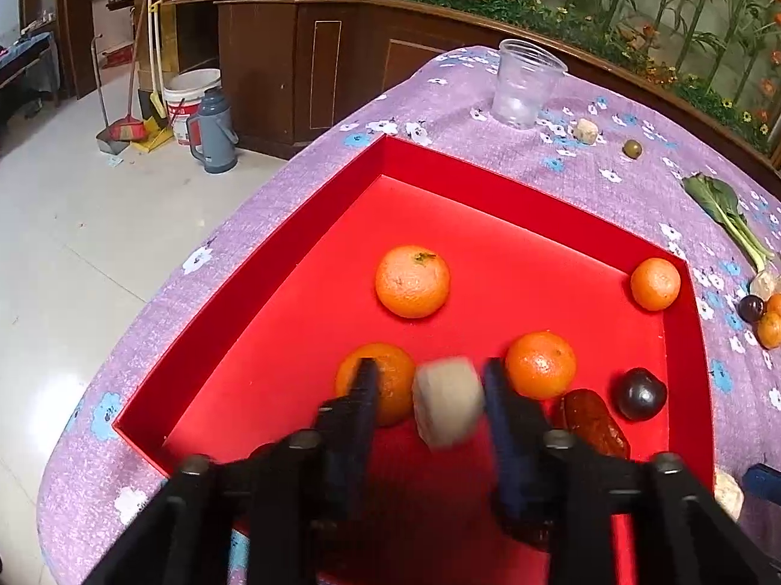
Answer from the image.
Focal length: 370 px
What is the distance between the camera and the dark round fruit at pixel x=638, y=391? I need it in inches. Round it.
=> Looks like 6 inches.
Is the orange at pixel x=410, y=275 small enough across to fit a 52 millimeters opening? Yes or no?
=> yes
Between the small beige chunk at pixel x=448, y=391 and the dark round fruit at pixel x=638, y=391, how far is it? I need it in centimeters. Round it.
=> Looks like 11 centimeters.
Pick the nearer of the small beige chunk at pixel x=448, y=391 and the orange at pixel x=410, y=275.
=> The small beige chunk.
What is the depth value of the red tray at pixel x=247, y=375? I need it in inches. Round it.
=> Close to 6 inches.
